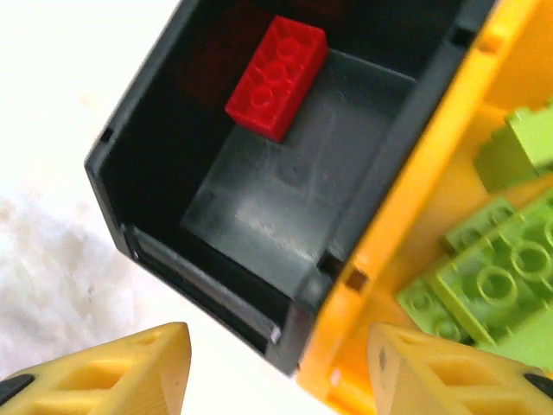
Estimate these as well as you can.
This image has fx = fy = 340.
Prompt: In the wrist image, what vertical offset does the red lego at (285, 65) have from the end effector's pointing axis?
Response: up: 6 cm

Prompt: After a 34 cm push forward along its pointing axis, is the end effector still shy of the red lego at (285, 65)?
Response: no

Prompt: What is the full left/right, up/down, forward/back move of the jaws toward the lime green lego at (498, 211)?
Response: right: 10 cm / up: 1 cm / forward: 7 cm

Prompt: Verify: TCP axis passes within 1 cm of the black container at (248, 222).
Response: no

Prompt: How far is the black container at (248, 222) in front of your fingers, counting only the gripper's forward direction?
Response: 11 cm

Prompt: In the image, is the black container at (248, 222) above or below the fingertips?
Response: above

